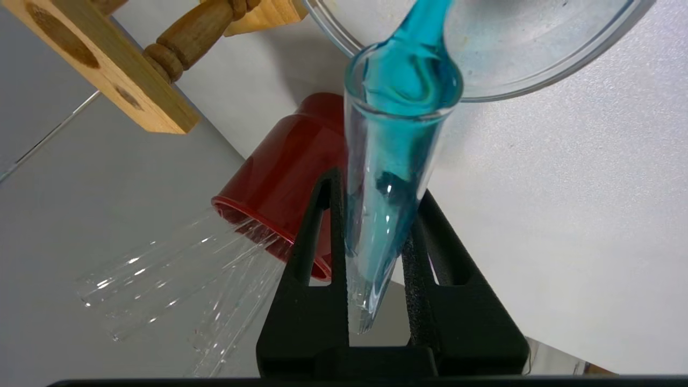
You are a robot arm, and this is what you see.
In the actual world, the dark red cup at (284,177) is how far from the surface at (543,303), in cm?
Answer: 25.3 cm.
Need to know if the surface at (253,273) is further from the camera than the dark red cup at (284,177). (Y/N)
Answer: Y.
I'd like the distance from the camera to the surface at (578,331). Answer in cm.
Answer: 29.9 cm.
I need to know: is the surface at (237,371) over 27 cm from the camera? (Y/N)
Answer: Y.
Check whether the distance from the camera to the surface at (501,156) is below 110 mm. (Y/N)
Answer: N.
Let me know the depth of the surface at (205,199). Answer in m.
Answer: 0.384 m.
